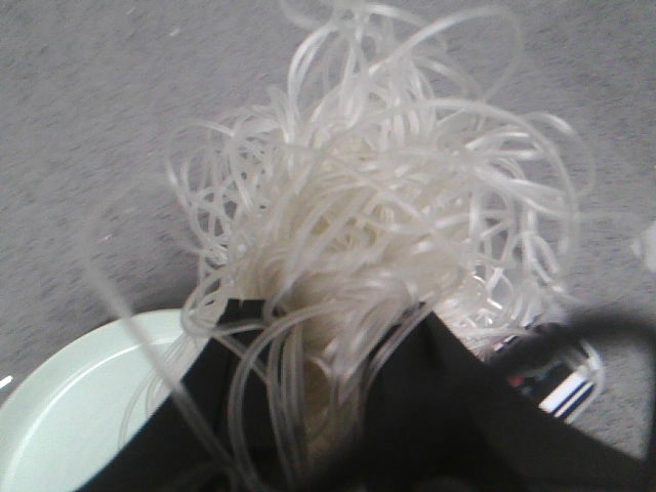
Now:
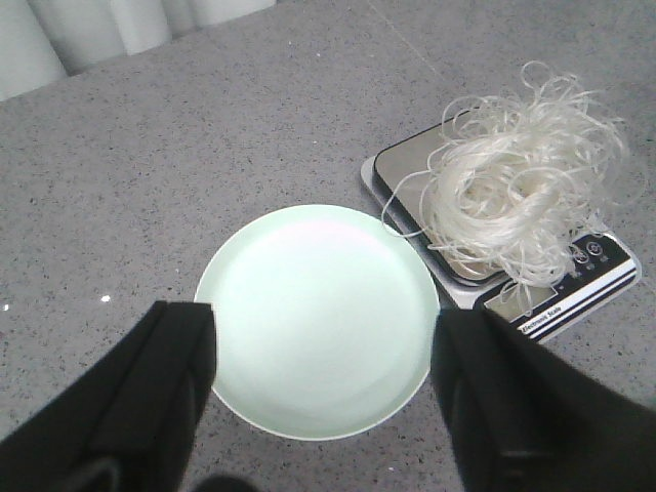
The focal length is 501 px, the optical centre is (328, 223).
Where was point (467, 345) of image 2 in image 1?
on the gripper
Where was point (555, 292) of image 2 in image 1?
hidden
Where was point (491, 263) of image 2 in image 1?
hidden
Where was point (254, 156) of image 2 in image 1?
[63, 211]
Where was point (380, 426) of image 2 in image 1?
out of view
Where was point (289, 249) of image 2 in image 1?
[120, 377]
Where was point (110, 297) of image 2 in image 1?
out of view
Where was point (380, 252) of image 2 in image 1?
hidden
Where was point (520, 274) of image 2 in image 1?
hidden
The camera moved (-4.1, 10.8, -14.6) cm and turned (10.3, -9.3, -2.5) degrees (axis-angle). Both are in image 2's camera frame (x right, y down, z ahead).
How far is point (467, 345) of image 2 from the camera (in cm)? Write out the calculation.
In image 1: it moves with the camera, so can't triangulate
Depth: about 9.6 cm
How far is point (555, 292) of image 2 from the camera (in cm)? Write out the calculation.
In image 1: hidden, so can't triangulate
Depth: about 38.3 cm
